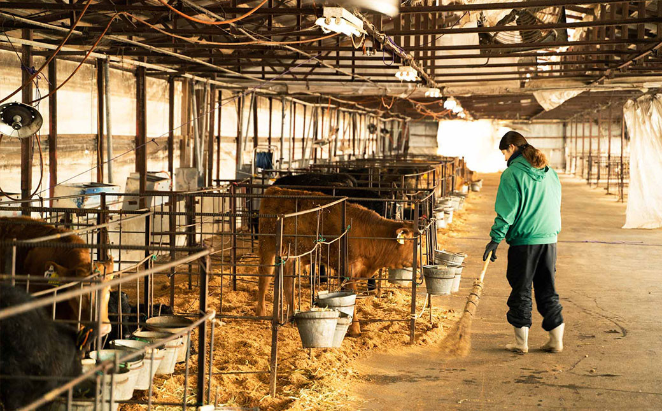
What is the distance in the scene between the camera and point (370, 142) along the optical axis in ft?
133

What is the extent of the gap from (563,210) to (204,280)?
1947cm

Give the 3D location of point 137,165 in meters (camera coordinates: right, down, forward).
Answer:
(-3.58, -0.74, 12.14)

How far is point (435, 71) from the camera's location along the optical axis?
14.0 m

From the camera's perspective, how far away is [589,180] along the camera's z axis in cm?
3294

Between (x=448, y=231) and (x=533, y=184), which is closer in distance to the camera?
(x=533, y=184)

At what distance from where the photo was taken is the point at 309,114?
2619cm

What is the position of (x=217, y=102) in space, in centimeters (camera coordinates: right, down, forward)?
(-251, -227, 1451)

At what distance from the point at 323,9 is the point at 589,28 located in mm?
8844

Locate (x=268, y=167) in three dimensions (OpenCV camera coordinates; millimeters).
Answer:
(-1633, -1013, 17281)

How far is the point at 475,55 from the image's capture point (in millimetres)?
10531

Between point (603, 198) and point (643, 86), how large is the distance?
12.1 meters

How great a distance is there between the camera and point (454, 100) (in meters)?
15.4

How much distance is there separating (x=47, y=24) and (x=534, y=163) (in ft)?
19.3

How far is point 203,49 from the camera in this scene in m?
11.5

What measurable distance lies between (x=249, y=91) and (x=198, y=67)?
2353 millimetres

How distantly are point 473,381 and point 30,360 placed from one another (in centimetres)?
389

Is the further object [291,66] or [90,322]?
[291,66]

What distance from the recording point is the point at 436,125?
47.6 m

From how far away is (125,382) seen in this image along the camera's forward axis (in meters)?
4.01

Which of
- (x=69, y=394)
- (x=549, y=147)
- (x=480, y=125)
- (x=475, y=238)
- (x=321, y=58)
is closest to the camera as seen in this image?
(x=69, y=394)

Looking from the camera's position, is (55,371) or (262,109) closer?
(55,371)

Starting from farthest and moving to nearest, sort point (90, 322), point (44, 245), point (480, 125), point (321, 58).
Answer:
point (480, 125)
point (321, 58)
point (44, 245)
point (90, 322)
